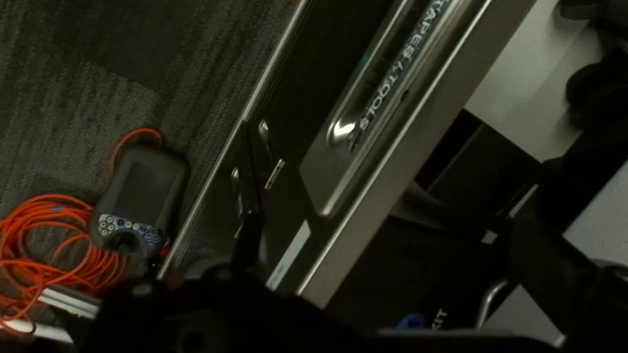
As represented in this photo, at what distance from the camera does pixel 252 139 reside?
29.44 inches

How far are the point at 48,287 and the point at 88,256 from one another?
0.115 m

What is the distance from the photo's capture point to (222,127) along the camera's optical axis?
3.669ft

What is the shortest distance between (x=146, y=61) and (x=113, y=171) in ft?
0.940

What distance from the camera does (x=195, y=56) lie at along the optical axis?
1.019 metres

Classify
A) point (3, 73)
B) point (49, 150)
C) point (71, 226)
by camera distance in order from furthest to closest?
1. point (71, 226)
2. point (49, 150)
3. point (3, 73)

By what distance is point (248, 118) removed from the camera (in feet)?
2.786

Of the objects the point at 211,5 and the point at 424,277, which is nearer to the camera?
the point at 424,277

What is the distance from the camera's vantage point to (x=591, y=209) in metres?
0.213

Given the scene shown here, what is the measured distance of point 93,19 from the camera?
93.8 cm

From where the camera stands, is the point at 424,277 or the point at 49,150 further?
the point at 49,150

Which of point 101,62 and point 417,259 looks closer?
point 417,259

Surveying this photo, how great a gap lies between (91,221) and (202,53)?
0.487 m

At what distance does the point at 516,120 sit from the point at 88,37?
0.938 m

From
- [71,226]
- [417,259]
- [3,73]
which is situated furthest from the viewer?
[71,226]

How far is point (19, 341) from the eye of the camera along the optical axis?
1263 millimetres

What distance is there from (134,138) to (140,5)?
0.311 m

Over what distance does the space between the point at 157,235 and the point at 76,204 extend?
0.695 ft

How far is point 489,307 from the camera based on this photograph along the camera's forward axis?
249mm

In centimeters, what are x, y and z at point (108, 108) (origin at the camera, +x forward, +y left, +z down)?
(103.9, 47.3, -15.8)

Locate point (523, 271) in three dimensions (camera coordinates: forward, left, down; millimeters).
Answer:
(155, -70, 32)

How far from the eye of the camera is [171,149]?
3.687ft

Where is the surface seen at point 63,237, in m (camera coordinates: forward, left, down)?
(1.166, 0.644, 0.157)
